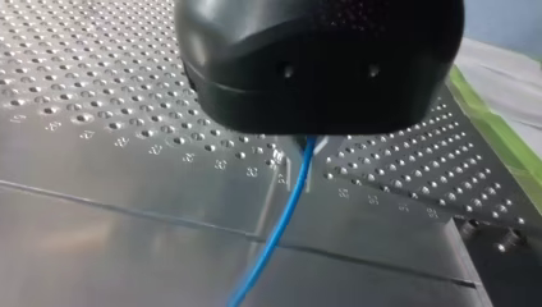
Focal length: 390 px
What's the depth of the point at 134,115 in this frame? That's 26.0 centimeters.
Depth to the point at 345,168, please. Maybe 27.2 centimeters.
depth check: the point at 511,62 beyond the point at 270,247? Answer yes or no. Yes
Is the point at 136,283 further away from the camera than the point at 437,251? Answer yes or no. No
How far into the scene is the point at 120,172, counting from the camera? The depth is 21.2 centimeters.
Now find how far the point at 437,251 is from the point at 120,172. It's about 18.4 centimeters.
